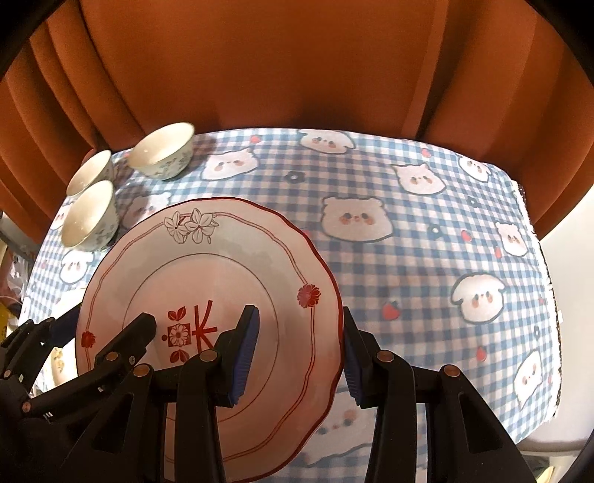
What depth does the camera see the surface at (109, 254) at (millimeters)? Looks like 138mm.
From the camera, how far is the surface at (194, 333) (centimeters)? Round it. I'd estimate 14cm.
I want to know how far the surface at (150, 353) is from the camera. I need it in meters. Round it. Roughly 0.13m from the viewpoint.
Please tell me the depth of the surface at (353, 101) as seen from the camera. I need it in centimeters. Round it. 34cm, roughly.
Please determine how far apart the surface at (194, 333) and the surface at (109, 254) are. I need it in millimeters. 96mm
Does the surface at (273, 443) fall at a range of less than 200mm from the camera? Yes.
